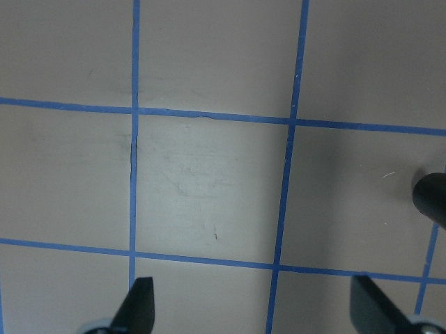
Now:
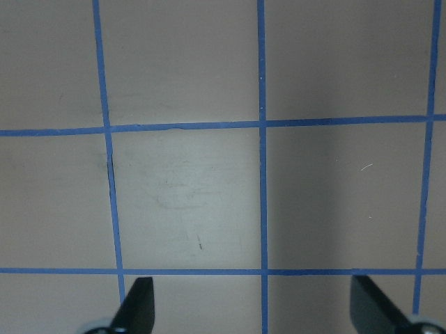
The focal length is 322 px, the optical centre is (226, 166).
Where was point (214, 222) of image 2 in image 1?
[233, 214]
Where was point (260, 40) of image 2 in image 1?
[301, 38]
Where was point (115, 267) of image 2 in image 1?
[127, 249]
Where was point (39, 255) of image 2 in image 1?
[51, 230]
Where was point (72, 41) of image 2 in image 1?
[108, 16]
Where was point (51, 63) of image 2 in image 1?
[84, 37]
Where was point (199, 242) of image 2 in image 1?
[215, 232]
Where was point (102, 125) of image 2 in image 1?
[130, 106]
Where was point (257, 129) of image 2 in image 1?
[286, 126]
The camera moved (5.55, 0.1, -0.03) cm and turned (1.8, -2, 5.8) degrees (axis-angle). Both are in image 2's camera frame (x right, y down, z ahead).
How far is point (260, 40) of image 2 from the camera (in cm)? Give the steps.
In image 1: (301, 38)
Lens distortion: small
Without the rotation = (301, 38) rotated by (-1.8, 2, -5.8) degrees = (299, 41)
Shift in x = 299 - 260 = 39 px
Pixels from centre = 299 - 226 = 73 px
Depth = (focal length * move right - pixels from centre * move ahead) / shift = (322 * 5.55 - 73 * (-0.03)) / 39 = (1787.1 - (-2.19)) / 39 = 1789.29 / 39 = 45.9 cm
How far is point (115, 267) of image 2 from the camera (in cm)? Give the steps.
In image 1: (127, 249)
Lens distortion: small
Without the rotation = (127, 249) rotated by (-1.8, 2, -5.8) degrees = (148, 268)
Shift in x = 148 - 115 = 33 px
Pixels from centre = 148 - 226 = -78 px
Depth = (focal length * move right - pixels from centre * move ahead) / shift = (322 * 5.55 - (-78) * (-0.03)) / 33 = (1787.1 - 2.34) / 33 = 1784.76 / 33 = 54.1 cm
